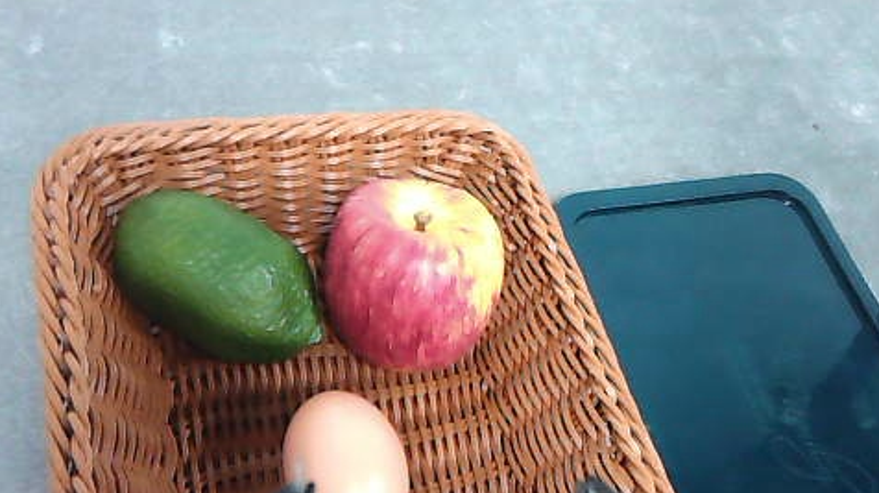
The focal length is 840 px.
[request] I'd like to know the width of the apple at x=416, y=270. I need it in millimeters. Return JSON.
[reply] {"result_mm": 68}
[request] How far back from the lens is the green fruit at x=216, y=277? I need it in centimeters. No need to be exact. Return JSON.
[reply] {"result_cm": 30}
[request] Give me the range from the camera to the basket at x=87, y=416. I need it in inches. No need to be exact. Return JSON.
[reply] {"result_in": 10}
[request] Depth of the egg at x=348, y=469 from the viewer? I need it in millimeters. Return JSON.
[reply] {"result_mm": 287}
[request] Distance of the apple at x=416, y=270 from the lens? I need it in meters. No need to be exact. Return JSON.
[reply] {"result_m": 0.30}
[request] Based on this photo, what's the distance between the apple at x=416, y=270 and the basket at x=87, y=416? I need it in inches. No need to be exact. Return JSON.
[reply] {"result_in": 5}
